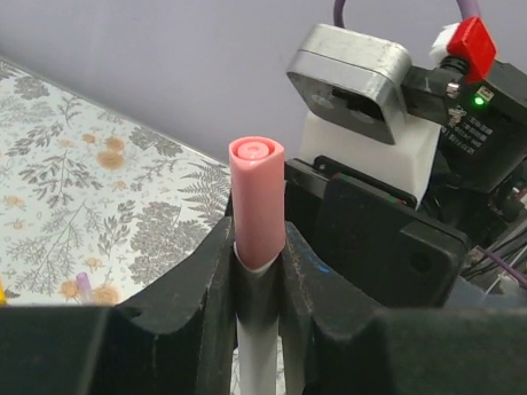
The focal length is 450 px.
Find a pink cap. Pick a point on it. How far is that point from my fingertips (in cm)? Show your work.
Where the fingertips would meet: pixel (257, 229), depth ~ 14.9 cm
Pink cap: pixel (256, 158), depth ~ 9.4 cm
Ahead = object depth - fingertip depth = 9.4 - 14.9 = -5.5 cm
Right of the fingertips ~ 0.0 cm
Down from the fingertips ~ -2.1 cm
Total distance = sqrt(ahead**2 + right**2 + down**2) = sqrt((-5.5)**2 + 0.0**2 + (-2.1)**2) = 5.9 cm
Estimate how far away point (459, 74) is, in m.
0.156
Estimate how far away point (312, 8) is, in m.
0.659
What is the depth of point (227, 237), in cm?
12.1
